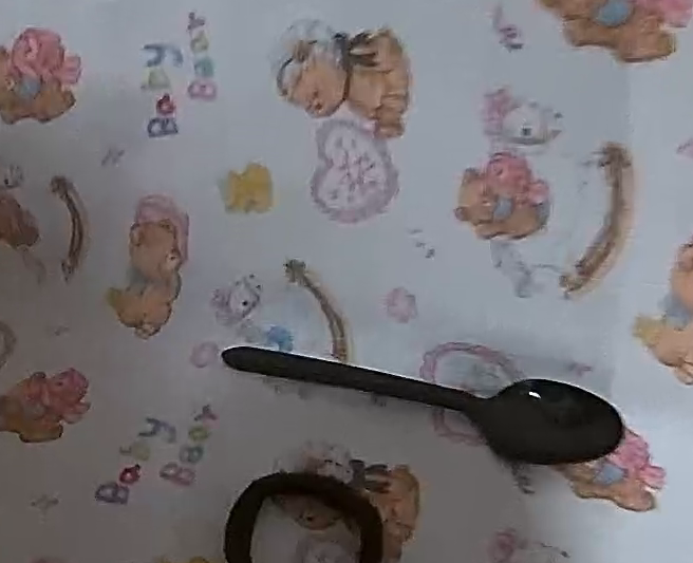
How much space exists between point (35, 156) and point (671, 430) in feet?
0.695

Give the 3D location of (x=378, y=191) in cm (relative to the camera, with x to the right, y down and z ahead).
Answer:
(0.9, -2.5, 17.6)

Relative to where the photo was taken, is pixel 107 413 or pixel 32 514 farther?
pixel 107 413

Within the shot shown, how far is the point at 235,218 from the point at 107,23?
7.3cm

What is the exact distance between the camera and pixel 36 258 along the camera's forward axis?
0.221m

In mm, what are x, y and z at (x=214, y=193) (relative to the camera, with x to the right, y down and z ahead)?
(-40, -28, 197)

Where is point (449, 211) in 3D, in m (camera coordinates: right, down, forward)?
(0.027, -0.019, 0.170)

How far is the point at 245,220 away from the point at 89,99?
6.3 centimetres

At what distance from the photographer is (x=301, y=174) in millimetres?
183

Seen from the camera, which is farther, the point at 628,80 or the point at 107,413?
the point at 107,413

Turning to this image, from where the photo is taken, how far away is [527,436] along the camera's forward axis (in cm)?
16.3

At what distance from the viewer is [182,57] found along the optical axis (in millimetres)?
182

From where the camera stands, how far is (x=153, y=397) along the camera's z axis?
0.184m

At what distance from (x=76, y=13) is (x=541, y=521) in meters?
0.193

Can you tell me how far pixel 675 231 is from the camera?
14.6cm

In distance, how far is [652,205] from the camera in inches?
5.72

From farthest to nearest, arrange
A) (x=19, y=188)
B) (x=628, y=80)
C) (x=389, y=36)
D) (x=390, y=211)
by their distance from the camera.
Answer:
(x=19, y=188) > (x=390, y=211) > (x=389, y=36) > (x=628, y=80)

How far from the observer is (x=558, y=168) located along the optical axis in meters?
0.152

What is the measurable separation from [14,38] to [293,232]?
10.8cm

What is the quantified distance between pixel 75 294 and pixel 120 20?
0.098 metres

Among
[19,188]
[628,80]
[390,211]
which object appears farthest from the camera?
[19,188]

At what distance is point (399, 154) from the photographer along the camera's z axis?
16.9 centimetres

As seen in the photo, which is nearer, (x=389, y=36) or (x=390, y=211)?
(x=389, y=36)
